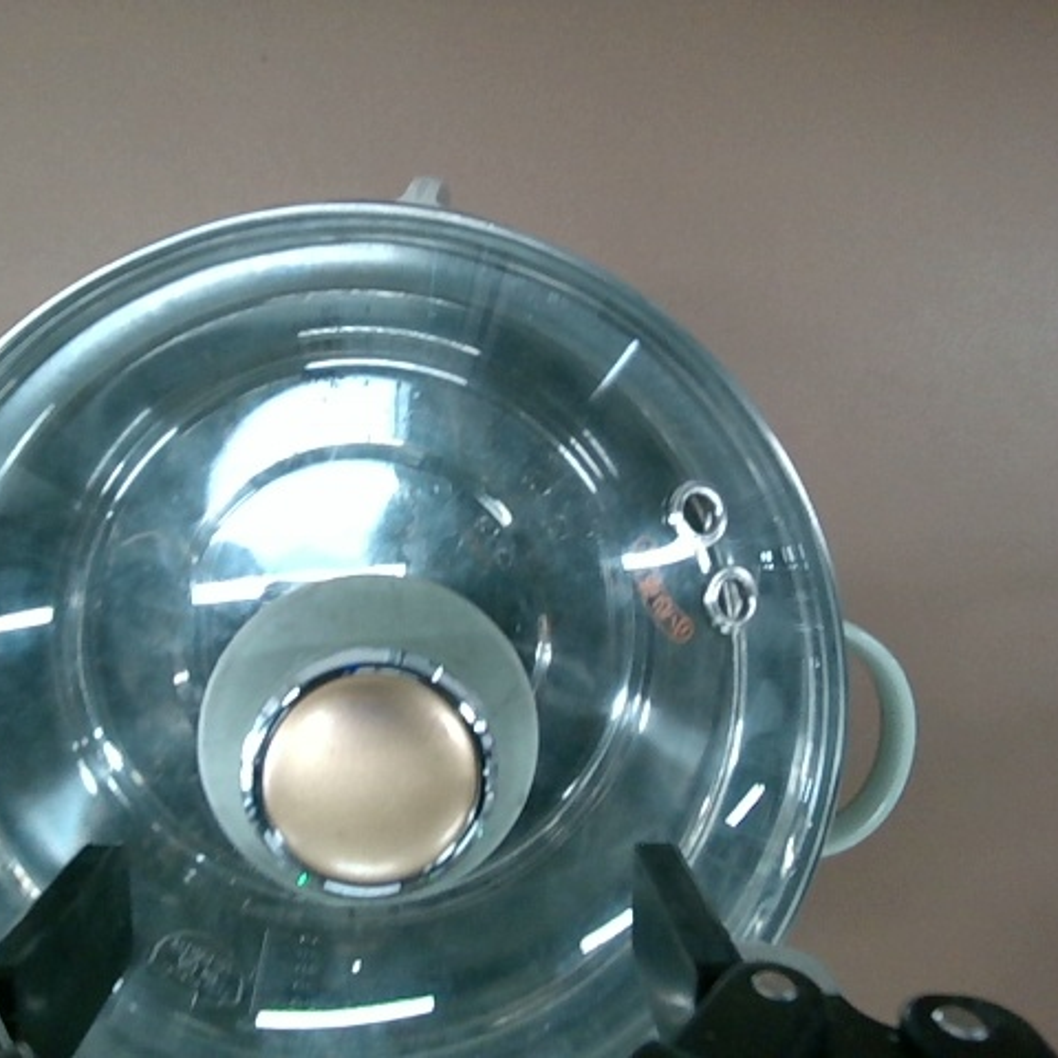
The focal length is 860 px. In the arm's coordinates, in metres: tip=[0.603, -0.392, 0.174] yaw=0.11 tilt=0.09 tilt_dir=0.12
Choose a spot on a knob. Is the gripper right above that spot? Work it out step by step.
Knob: at (371, 779)
Where the gripper would land: (383, 861)
Offset right in the picture ≈ -0.003 m
Offset up in the picture ≈ 0.022 m
Picture right, in the arm's axes = (cos(yaw), sin(yaw)) = (cos(0.11), sin(0.11)) = (0.994, 0.110)
Picture up, in the arm's axes = (-sin(yaw), cos(yaw)) = (-0.110, 0.994)
Move = offset right × picture right + offset up × picture up = -0.003 × (0.994, 0.110) + 0.022 × (-0.110, 0.994) = (-0.005, 0.022) m
Goal = tip + move = (0.603, -0.392) + (-0.005, 0.022) = (0.598, -0.370) m
Length of the move = √((-0.005)² + 0.022²) = 0.023 m
Lined up (within 0.02 m)? 0.023 ≥ 0.02, so no
